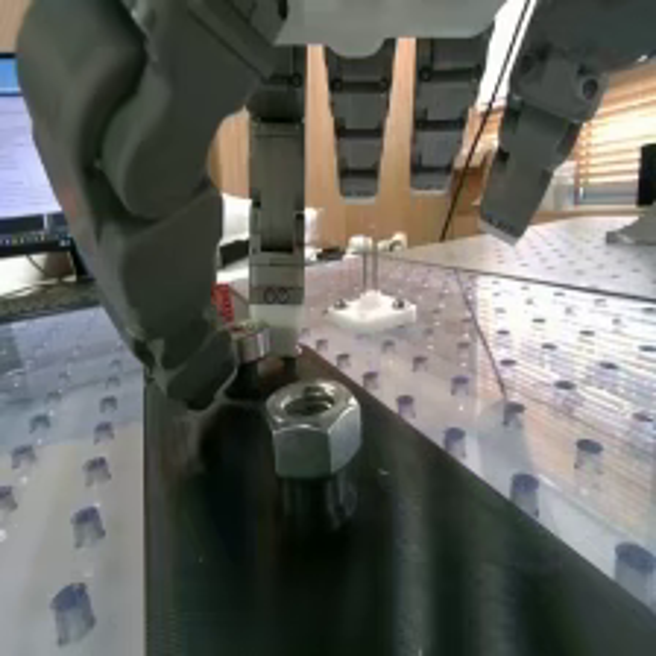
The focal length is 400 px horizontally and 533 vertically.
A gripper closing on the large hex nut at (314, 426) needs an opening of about 1.7 cm.
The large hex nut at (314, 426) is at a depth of 7.6 cm.
